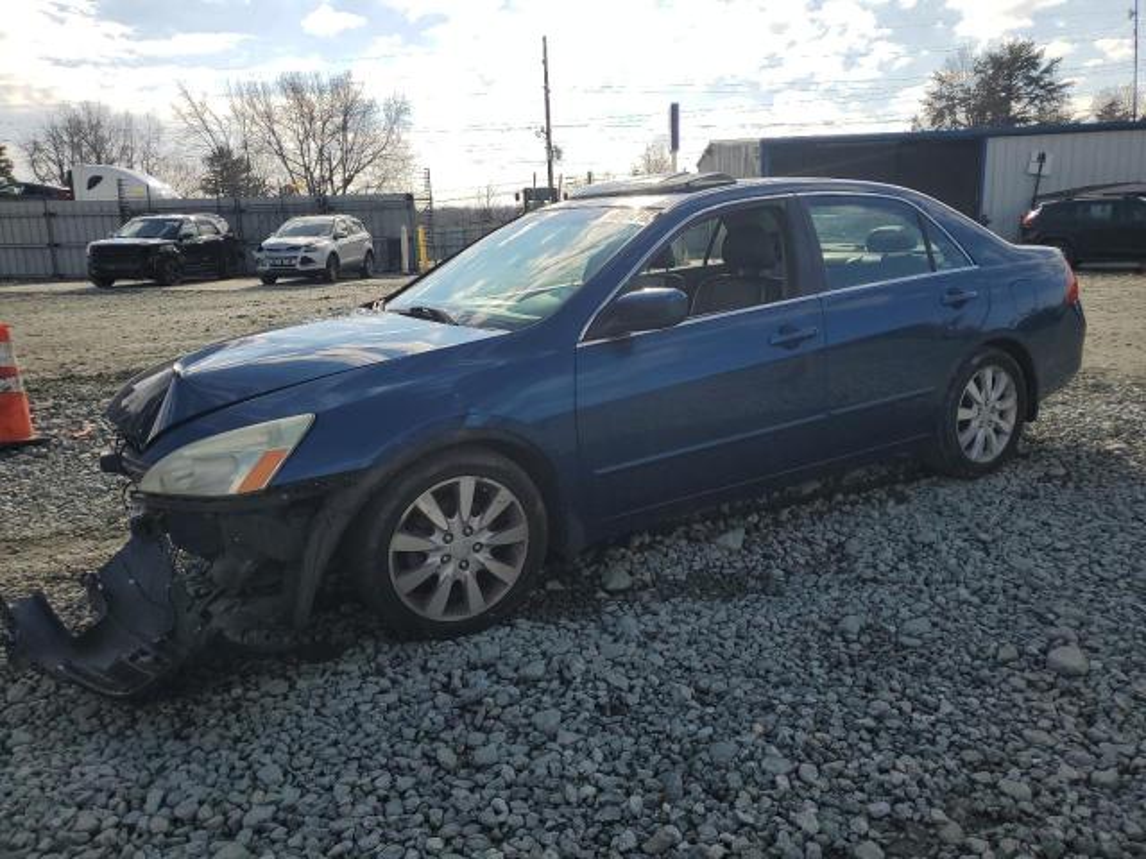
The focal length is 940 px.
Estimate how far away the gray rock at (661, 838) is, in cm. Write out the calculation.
Opposite edges: (645, 852), (676, 828)
True size ≈ 9.9 cm
Apparent size = √((676 - 645)² + (852 - 828)²) = 39 px
Depth = focal length · true size / apparent size = 940 · 9.9 / 39 = 238.6 cm
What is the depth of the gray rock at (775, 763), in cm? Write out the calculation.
Opposite edges: (761, 765), (793, 765)
True size ≈ 9.2 cm
Apparent size = 793 - 761 = 32 px
Depth = focal length · true size / apparent size = 940 · 9.2 / 32 = 270.2 cm
